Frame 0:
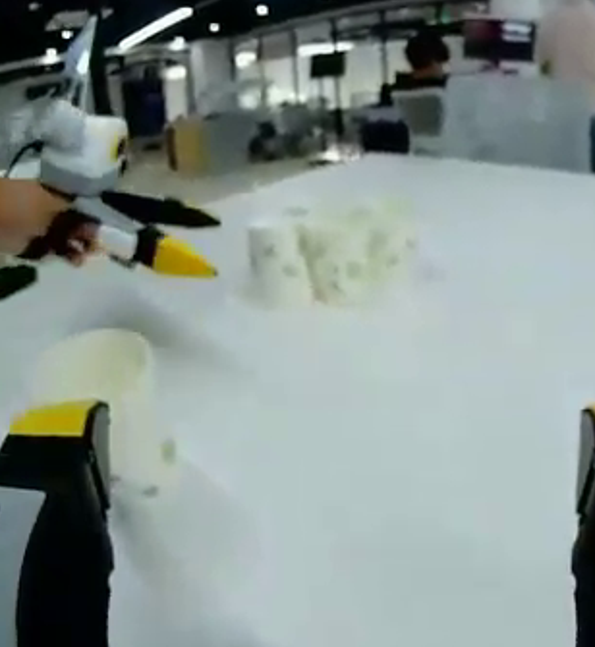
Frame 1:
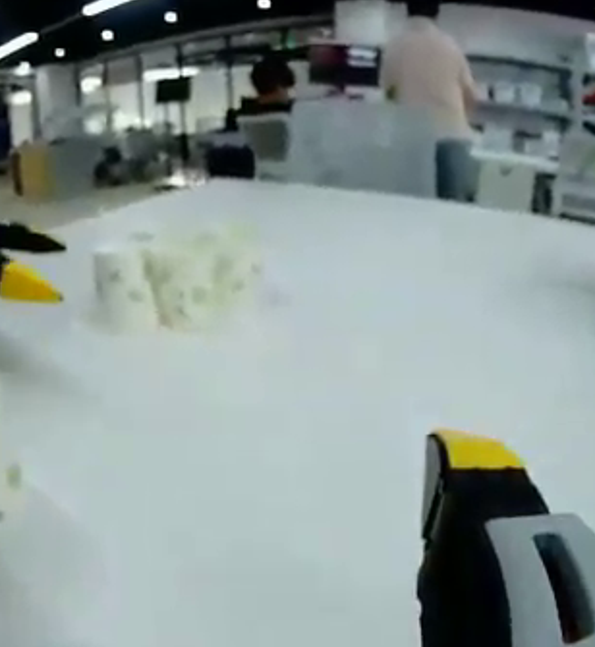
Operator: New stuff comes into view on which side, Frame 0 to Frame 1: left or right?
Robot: Right.
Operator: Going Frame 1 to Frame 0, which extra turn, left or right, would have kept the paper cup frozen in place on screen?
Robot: Right.
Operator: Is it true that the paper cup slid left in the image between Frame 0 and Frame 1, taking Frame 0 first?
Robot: Yes.
